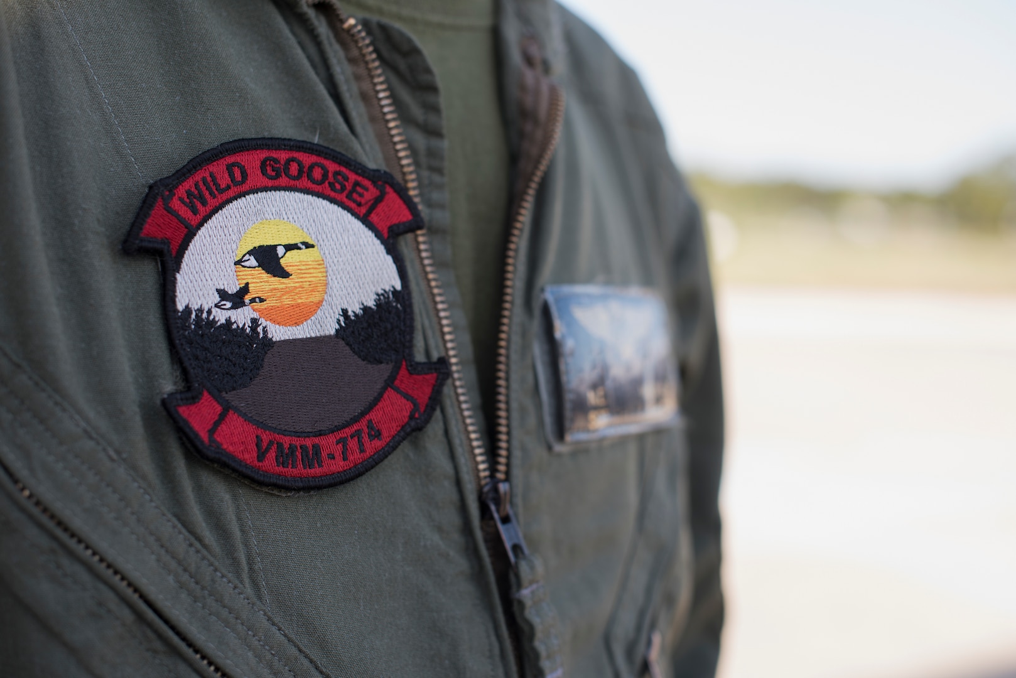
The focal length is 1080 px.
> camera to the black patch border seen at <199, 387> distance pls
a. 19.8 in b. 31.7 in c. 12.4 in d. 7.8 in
c
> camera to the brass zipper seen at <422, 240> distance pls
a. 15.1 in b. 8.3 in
a
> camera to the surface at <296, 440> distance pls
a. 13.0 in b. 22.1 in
a
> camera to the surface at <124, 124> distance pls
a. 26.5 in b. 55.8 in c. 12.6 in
c
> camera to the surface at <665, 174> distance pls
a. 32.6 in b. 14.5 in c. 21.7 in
c
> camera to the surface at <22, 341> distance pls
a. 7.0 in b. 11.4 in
b
